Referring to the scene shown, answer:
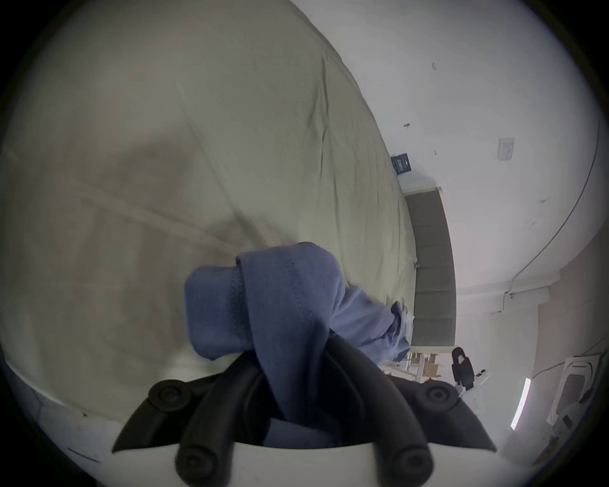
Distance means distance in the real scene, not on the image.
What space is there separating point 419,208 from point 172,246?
1.504 m

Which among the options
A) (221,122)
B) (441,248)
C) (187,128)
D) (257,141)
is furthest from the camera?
(441,248)

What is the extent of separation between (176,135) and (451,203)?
1884 mm

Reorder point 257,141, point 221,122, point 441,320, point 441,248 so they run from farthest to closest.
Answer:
point 441,248
point 441,320
point 257,141
point 221,122

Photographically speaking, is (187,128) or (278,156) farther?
(278,156)

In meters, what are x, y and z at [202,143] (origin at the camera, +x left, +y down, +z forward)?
(0.089, -0.088, 0.124)

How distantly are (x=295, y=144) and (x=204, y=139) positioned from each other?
13.4 centimetres

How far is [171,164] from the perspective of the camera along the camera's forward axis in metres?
0.104

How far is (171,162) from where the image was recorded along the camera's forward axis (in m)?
0.104

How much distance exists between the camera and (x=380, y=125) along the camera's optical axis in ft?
2.991

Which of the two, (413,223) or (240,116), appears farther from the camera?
(413,223)

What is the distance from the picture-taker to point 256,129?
0.177m

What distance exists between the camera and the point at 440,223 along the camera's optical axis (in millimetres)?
1070

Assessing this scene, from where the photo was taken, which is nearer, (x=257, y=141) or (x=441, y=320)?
(x=257, y=141)

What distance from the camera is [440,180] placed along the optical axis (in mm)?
1124

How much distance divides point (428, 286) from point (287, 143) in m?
1.146

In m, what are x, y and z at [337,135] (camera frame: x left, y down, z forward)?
(-0.070, -0.236, 0.340)

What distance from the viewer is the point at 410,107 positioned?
73.5cm

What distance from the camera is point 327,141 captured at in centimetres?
30.0

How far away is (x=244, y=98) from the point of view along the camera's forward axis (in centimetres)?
15.7

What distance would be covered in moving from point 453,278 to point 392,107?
1111mm

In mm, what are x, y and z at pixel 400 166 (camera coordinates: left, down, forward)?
(-712, -584, 1150)

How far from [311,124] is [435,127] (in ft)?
3.589
